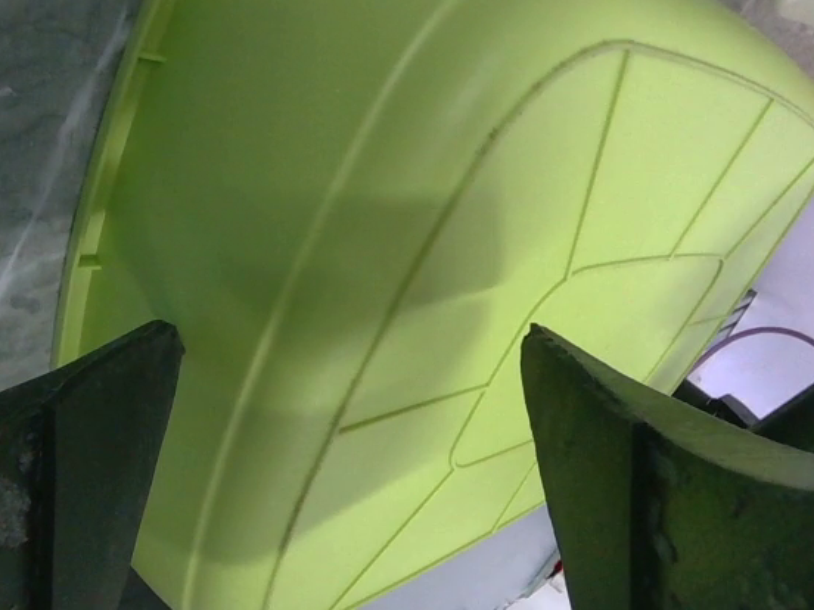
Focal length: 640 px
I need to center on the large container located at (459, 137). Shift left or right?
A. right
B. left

A

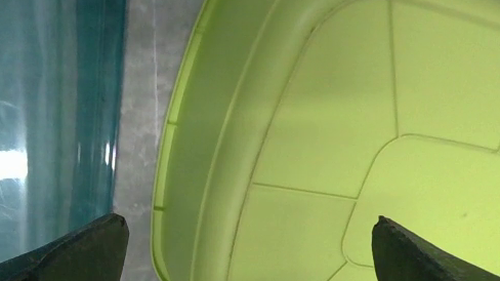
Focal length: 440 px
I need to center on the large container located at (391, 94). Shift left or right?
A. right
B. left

A

